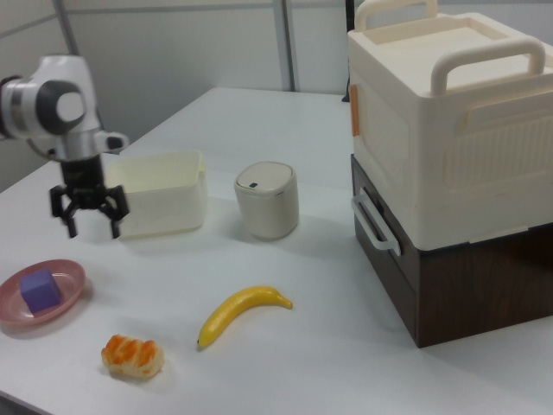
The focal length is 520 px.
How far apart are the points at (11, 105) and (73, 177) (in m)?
0.178
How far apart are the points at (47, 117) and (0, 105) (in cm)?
7.8
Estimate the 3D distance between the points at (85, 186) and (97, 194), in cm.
3.0
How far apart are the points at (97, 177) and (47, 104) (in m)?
0.189
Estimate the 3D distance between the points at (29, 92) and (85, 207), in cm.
26.0
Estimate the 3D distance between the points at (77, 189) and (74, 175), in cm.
4.8
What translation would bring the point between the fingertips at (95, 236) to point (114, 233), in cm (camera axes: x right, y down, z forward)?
4.5, -0.6, -2.3
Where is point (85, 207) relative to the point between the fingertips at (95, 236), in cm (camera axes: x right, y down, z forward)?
-0.7, -5.9, -3.2
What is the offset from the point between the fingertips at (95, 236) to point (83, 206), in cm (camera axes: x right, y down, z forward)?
-1.2, -6.0, -3.2
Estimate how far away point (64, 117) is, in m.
0.859
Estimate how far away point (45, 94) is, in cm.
83.2
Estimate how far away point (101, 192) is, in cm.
99.9
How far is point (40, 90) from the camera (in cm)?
83.1
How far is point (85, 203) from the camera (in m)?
1.012
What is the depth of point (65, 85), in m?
0.872
